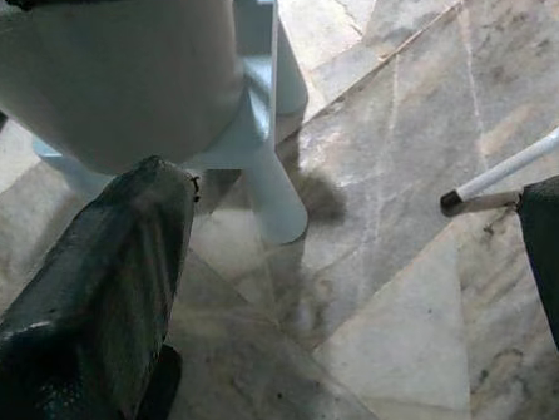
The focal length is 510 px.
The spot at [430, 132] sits 0.87 meters from the camera.
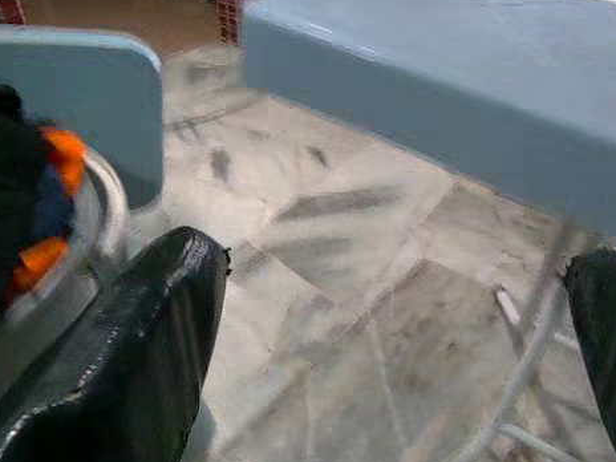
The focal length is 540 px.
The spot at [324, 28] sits 0.27 meters from the camera.
